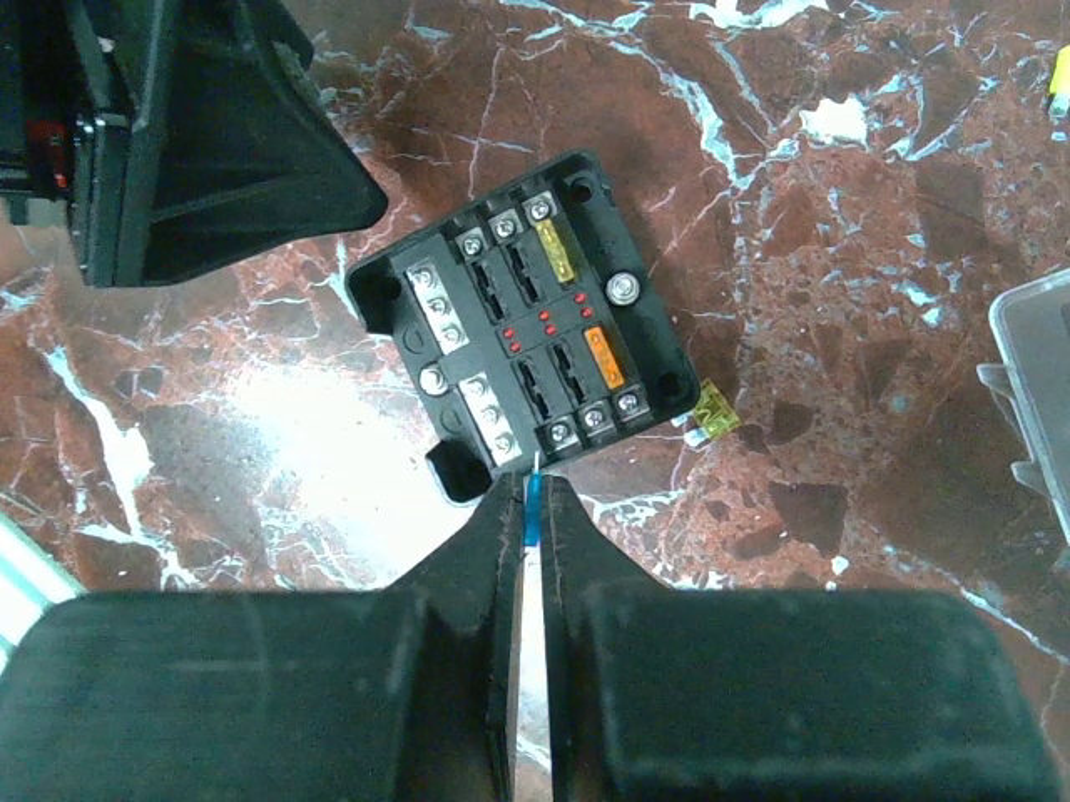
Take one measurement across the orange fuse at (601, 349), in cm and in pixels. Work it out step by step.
Real size ≈ 2.0 cm
Edges: (591, 328), (619, 387)
Size in the image = sqrt((619 - 591)^2 + (387 - 328)^2) = 65 px
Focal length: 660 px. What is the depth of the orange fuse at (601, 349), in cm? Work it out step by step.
Distance from the camera = focal length * real size / size in the image = 660 * 2.0 / 65 = 20.3 cm
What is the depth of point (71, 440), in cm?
26.7
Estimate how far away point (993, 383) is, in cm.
21.0
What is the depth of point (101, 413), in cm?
26.3
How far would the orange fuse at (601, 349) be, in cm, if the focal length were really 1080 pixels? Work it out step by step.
Distance from the camera = focal length * real size / size in the image = 1080 * 2.0 / 65 = 33.2 cm
